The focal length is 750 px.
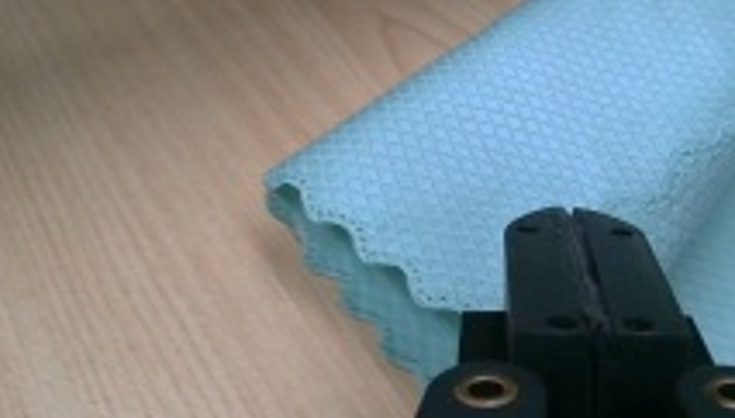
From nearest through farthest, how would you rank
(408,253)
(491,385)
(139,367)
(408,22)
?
(491,385)
(408,253)
(139,367)
(408,22)

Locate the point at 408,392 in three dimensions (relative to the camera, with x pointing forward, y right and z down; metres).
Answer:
(0.129, 0.007, 0.032)

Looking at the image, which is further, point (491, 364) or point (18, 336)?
point (18, 336)

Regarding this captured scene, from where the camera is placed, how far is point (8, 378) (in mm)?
151

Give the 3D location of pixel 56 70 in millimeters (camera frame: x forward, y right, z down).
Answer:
(211, -77, -35)

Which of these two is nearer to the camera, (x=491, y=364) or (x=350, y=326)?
(x=491, y=364)

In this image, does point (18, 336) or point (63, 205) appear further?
point (63, 205)

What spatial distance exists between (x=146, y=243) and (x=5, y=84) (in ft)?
0.24

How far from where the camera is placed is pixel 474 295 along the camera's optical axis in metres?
0.12

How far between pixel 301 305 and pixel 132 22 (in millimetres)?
111

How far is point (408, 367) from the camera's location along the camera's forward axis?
4.95 inches

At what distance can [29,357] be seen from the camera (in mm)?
153

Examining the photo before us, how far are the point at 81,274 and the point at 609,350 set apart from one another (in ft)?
0.40

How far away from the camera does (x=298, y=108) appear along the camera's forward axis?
18.6 centimetres

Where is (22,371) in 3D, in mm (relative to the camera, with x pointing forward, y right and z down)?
(151, -62, 30)

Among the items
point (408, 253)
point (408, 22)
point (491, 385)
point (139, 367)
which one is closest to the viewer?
point (491, 385)

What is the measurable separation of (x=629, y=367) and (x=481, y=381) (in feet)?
0.05

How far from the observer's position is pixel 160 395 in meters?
0.14

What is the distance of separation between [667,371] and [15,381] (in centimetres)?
12.2

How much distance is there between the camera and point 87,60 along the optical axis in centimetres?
21.2

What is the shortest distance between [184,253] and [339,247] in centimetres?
3.8

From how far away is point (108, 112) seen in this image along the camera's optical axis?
19.6 cm

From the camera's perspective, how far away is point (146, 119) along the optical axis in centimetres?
19.3
